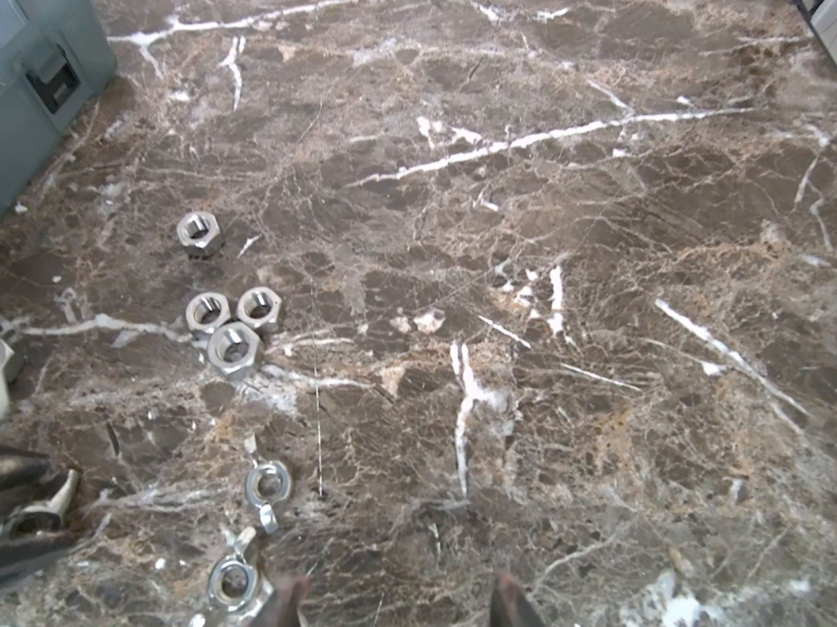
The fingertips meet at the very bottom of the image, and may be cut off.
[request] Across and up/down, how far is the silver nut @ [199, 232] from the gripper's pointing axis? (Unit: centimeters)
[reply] 11.2 centimeters left, 3.3 centimeters up
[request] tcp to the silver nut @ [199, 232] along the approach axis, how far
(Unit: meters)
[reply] 0.191 meters
